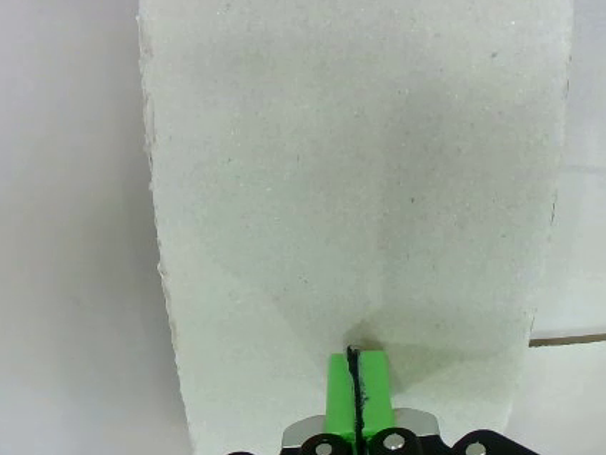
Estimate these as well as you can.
Tell me the distance between the camera and the surface at column 302, row 269. Measure in centimeters. Answer: About 14.4 cm.
The surface at column 212, row 372 or the surface at column 173, row 98, which one's closer? Answer: The surface at column 173, row 98.
Distance from the surface at column 302, row 269 to the surface at column 472, row 332, in centimeters? Answer: About 5.5 cm.
Kindly provide the distance between the surface at column 590, row 425 and the surface at column 212, row 372. Measure in centimeters. Answer: About 25.6 cm.
If I'm looking through this camera, how far away is the surface at column 590, row 425, in centimeters? Answer: About 27.8 cm.
